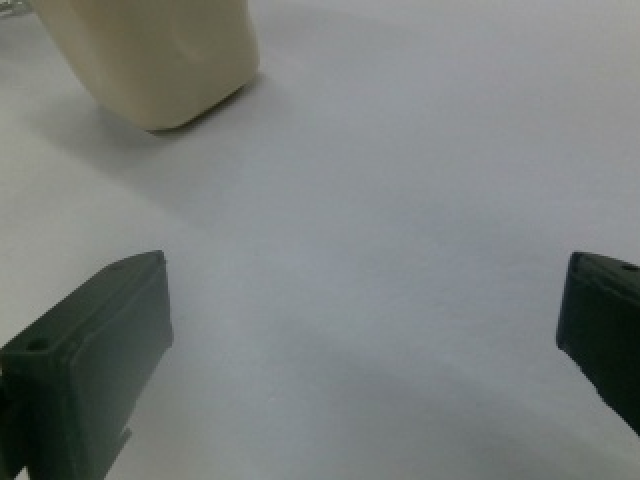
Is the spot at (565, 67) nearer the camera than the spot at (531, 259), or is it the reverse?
the spot at (531, 259)

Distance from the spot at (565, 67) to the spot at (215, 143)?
about 18.1 cm

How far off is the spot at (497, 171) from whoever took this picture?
about 17.9 cm

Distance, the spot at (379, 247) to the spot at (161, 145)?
about 12.6 cm

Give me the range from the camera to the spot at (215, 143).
about 21.3 cm

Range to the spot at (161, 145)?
about 21.7 cm

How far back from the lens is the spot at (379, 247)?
about 16.1 cm

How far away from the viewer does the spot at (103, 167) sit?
about 21.1 cm

